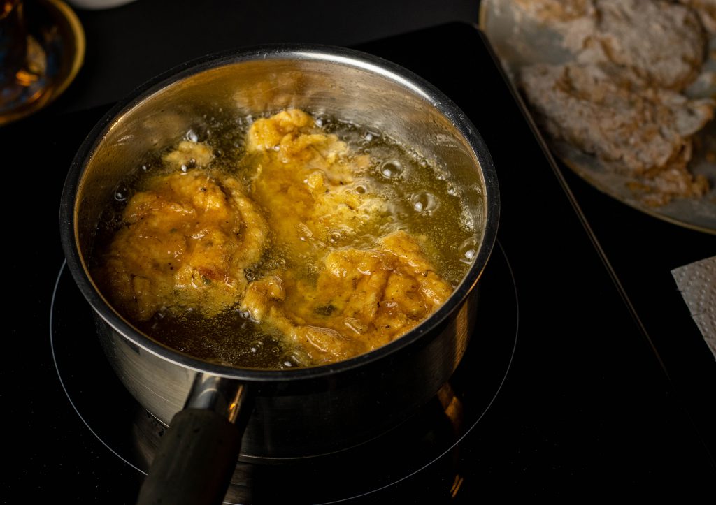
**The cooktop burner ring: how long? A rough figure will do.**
My estimate is 19 cm.

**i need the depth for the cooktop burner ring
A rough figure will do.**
50 cm from the camera.

